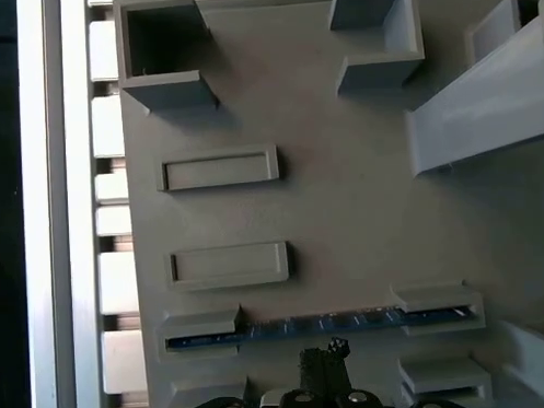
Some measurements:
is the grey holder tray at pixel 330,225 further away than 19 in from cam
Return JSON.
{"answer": false}
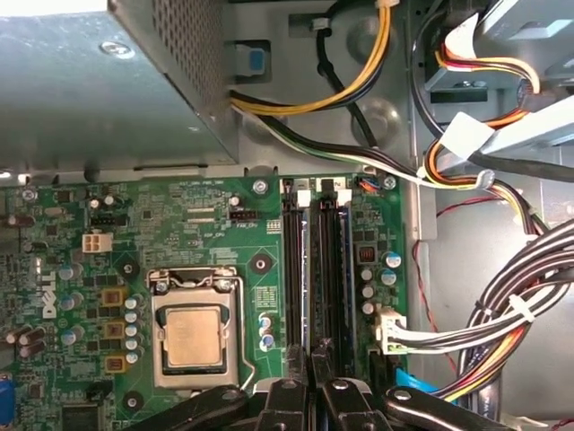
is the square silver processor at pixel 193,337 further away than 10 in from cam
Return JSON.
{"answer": false}
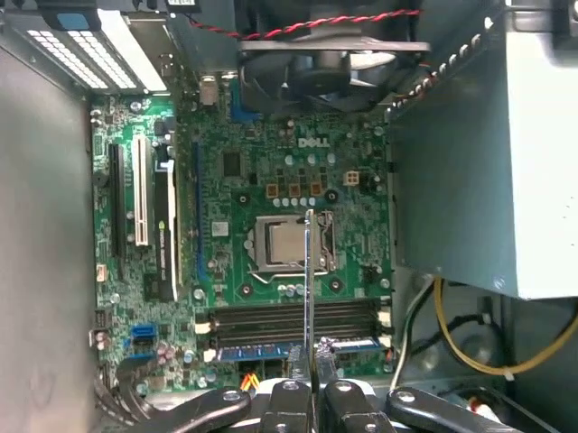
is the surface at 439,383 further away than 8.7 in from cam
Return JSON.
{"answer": true}
